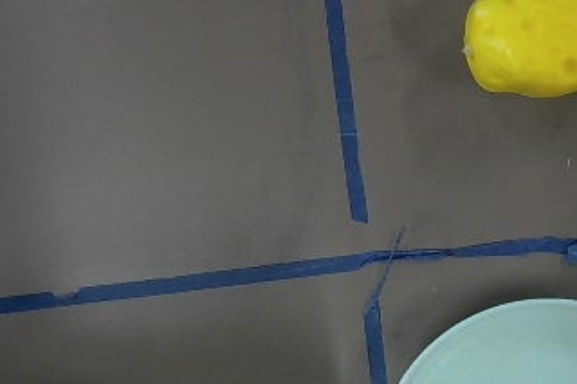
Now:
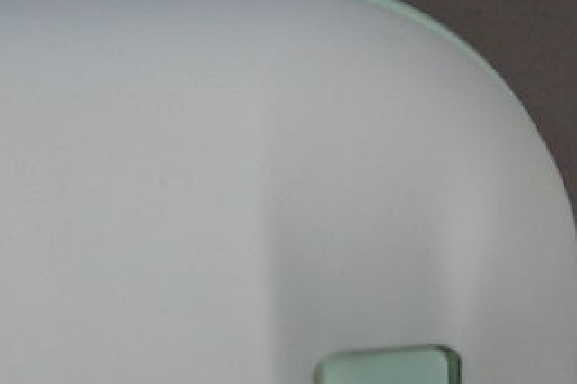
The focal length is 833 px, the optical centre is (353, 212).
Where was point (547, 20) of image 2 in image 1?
out of view
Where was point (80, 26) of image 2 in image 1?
out of view
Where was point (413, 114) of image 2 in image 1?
out of view
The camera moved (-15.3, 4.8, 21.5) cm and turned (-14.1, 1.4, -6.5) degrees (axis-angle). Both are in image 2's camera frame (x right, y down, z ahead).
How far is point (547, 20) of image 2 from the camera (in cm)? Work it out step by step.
Same point in image 1: out of view, so can't triangulate
Estimated depth: about 30.6 cm
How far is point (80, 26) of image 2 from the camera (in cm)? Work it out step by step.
Same point in image 1: out of view, so can't triangulate
Estimated depth: about 14.2 cm
